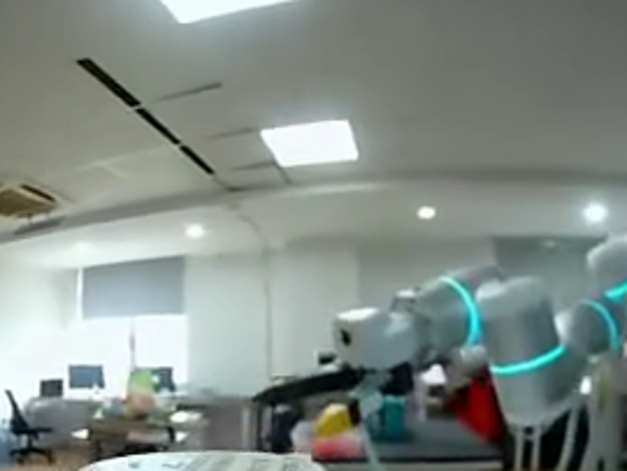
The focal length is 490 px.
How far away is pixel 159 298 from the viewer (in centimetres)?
513.6

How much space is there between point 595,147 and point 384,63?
1.954 m

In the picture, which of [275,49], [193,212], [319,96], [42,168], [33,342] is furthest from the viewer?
[33,342]

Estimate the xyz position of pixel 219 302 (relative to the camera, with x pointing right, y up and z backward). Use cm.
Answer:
(-98.2, -70.2, -505.5)

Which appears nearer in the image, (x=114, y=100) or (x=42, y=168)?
(x=114, y=100)

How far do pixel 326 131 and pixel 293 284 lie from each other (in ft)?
6.883

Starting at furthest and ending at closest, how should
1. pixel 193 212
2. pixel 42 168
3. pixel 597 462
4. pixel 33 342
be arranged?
1. pixel 33 342
2. pixel 193 212
3. pixel 42 168
4. pixel 597 462

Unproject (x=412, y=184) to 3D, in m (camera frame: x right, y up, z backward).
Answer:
(0.826, 0.446, -4.064)

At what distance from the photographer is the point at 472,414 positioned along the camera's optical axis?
3.979m

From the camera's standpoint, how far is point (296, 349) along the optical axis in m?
4.832

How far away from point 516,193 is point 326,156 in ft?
5.714

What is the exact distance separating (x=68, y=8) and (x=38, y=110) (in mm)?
986

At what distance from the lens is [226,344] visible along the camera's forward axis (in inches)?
193.61

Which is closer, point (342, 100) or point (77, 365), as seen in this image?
point (342, 100)

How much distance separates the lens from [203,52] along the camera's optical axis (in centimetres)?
243.5

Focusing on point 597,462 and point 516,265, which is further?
point 516,265

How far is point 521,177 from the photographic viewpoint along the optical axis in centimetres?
392.7

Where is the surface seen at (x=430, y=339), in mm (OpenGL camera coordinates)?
(149, -124, -597)

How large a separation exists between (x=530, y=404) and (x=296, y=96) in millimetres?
2661

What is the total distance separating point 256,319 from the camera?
195.32 inches

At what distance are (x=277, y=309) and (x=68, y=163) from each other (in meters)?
2.537

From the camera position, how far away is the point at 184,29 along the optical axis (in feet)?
7.316

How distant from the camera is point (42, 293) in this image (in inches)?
205.54
